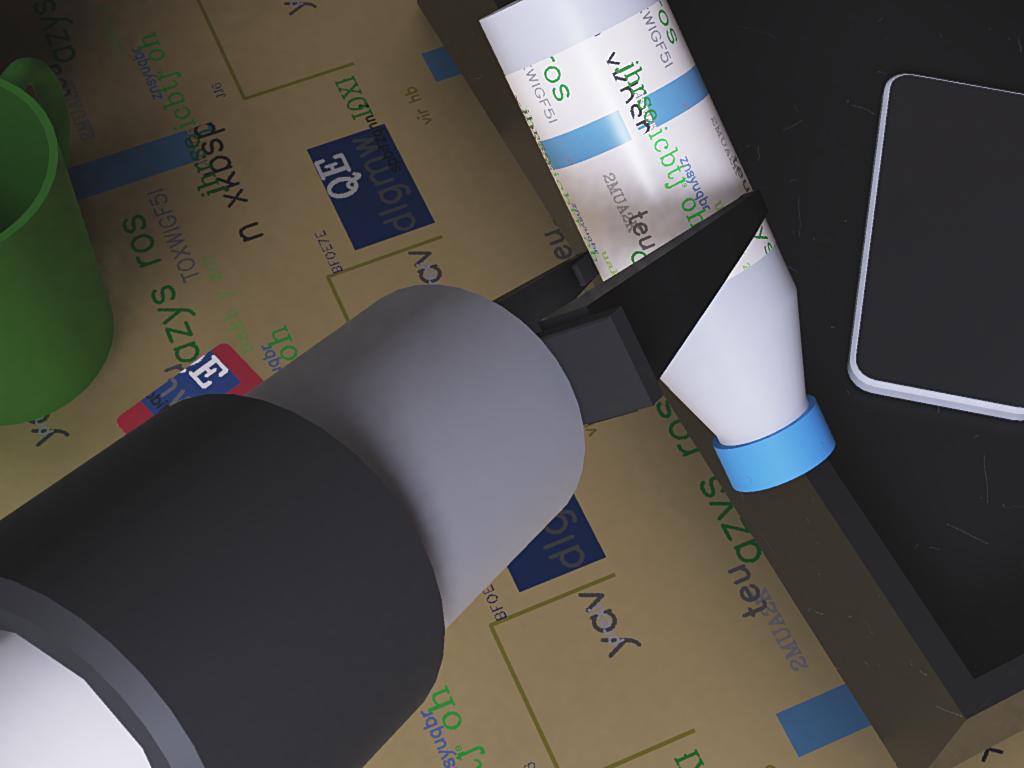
Estimate the distance between the camera and the surface at (840, 307). No need to be exact. -> Around 71 centimeters.
How far into the scene is the bottle at (654, 186), counting from the camera? No need to be exact. -> Around 43 centimeters.
Does the surface at (150, 515) or the mug at (44, 256) sit farther from the camera? -> The mug at (44, 256).
What depth would a depth sensor at the camera report for the surface at (721, 355)? No need to be exact. -> Around 44 centimeters.
what is distance of the surface at (908, 519) to the camera
No need to be exact. -> Around 66 centimeters.
The surface at (888, 495) — depth? No need to be exact. -> Around 66 centimeters.
Not the pixel distance, the real one: how far is the mug at (44, 256) from the bottle at (654, 186)? No need to be exact. -> Around 26 centimeters.
